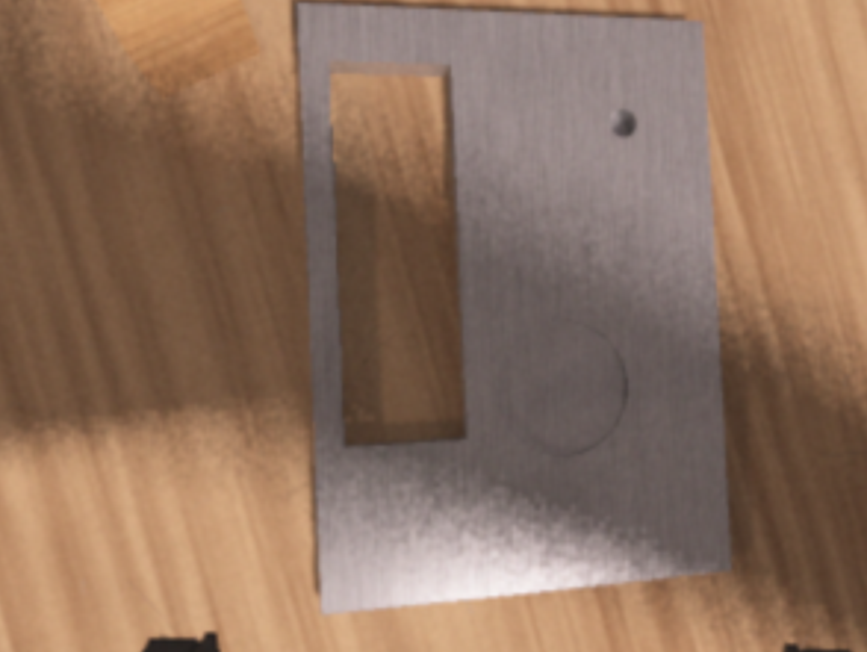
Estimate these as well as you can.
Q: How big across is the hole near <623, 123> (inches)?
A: 0.3 inches
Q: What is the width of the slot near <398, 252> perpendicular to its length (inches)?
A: 1.3 inches
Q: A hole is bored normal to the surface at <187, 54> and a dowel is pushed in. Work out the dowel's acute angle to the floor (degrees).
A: 0 degrees
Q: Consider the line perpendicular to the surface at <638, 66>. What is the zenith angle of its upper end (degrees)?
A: 0 degrees
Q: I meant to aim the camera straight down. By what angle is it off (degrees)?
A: 6 degrees
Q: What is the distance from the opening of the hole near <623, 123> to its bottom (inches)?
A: 0.3 inches
